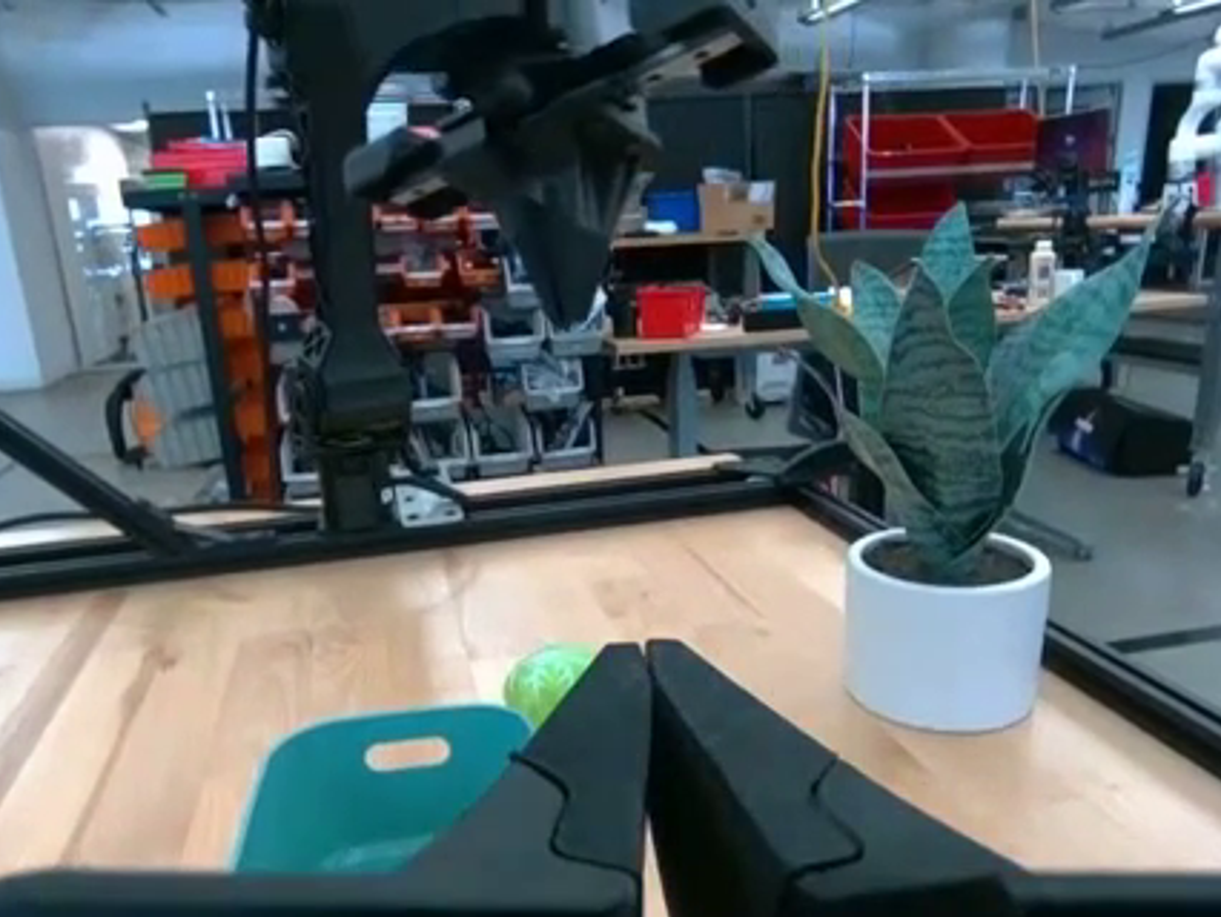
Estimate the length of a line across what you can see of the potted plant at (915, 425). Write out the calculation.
Physical size ≈ 24.9 cm
Edges: (860, 701), (960, 206)
Size in the image = √((960 - 860)² + (701 - 206)²) = 505 px
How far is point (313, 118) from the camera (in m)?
0.599
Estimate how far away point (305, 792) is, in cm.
36.2
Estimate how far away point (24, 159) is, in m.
4.597
